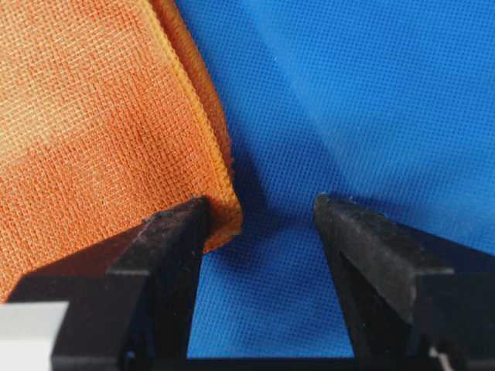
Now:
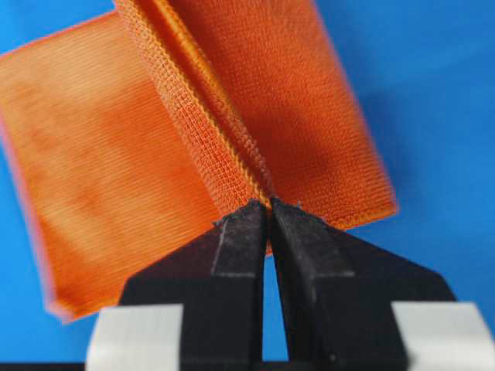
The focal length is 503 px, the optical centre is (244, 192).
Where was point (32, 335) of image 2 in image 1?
out of view
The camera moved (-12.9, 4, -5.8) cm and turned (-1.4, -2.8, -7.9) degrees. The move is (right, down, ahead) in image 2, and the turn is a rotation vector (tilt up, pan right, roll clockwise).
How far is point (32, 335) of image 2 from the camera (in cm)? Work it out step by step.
In image 1: out of view, so can't triangulate
Estimated depth ≈ 25.2 cm
